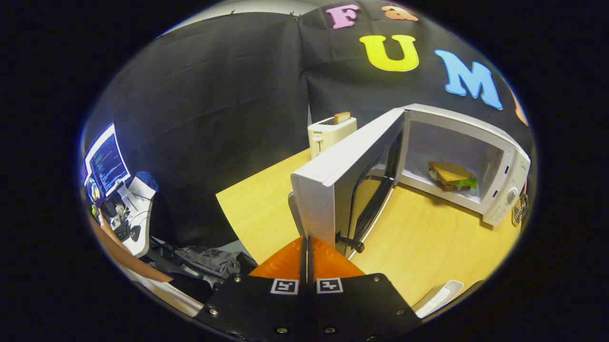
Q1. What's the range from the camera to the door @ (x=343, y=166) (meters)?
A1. Depth: 0.111 m.

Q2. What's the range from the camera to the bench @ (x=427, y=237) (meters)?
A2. Depth: 0.240 m.

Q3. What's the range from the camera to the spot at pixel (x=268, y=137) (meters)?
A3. Depth: 0.920 m.

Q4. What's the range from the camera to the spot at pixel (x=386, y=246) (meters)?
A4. Depth: 0.258 m.

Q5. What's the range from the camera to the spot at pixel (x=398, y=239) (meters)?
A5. Depth: 0.264 m.

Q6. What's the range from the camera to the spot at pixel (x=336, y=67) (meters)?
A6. Depth: 0.696 m.

